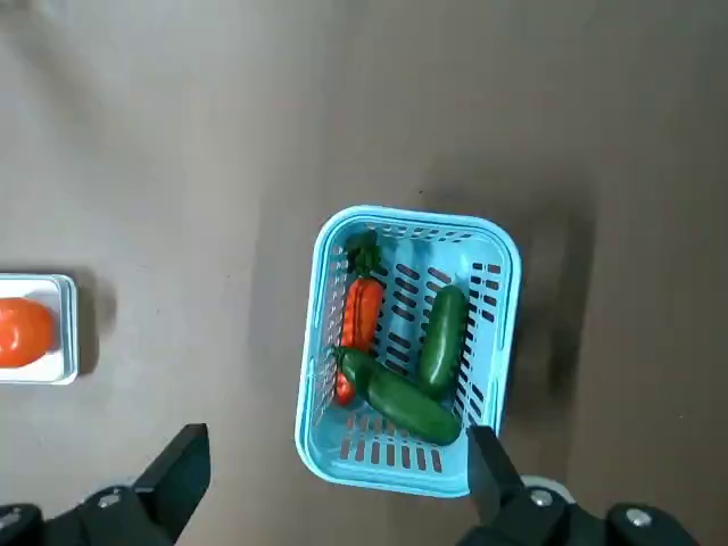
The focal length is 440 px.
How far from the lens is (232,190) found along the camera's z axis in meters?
0.581

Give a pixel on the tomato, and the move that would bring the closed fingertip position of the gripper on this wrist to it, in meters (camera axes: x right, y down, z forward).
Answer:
[24, 331], offset (-0.394, 0.012, 0.359)

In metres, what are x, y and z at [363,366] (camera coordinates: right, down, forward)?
(-0.002, 0.108, 0.520)

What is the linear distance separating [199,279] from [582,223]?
506 millimetres

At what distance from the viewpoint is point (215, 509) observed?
0.604 meters

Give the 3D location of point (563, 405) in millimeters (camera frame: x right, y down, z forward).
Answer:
(260, 171, 574)

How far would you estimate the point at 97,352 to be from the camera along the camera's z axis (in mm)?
601

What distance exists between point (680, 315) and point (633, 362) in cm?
8.4

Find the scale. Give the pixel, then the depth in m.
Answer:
(67, 329), 0.571 m

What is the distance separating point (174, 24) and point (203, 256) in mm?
307

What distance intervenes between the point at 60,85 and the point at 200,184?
0.232 meters

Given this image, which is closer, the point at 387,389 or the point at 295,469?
the point at 387,389

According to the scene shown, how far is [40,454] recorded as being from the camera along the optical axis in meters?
0.612

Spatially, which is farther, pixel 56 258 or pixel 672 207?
pixel 56 258

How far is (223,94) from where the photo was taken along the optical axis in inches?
22.65

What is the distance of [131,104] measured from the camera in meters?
0.582

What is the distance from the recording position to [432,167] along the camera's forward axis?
1.859ft

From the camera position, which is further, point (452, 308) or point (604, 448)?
point (604, 448)

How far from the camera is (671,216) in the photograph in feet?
1.821
